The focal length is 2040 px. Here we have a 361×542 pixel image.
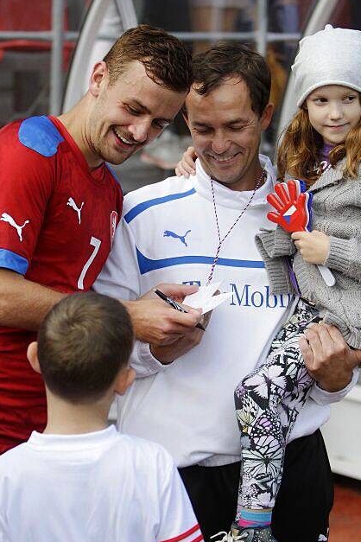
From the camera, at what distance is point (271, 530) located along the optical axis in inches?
228

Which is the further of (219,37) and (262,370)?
(219,37)

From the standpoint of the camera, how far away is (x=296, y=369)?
220 inches

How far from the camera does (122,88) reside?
207 inches

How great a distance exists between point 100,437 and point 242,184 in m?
1.86

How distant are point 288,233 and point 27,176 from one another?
1080 millimetres

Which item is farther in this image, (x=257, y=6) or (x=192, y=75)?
(x=257, y=6)

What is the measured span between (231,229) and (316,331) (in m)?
0.44

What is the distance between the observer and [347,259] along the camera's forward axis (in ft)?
18.2

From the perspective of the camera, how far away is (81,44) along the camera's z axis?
12.6m

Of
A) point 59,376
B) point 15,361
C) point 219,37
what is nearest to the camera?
point 59,376

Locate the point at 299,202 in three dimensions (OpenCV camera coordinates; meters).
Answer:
(0.33, -0.19, 5.67)

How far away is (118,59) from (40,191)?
52 cm

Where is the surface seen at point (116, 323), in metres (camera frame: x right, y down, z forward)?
(-0.14, 0.11, 4.30)

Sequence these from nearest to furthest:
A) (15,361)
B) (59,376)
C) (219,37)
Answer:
(59,376) < (15,361) < (219,37)

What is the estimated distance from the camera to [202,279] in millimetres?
5738

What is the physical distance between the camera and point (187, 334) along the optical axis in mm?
5434

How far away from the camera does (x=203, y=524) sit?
5.71 m

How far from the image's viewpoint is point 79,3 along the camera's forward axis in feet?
42.2

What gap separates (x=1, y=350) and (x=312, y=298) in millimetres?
1057

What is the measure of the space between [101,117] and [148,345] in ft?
2.17

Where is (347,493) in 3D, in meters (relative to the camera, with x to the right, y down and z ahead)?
(1.02, 1.36, 12.47)

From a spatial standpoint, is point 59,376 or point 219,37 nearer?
point 59,376
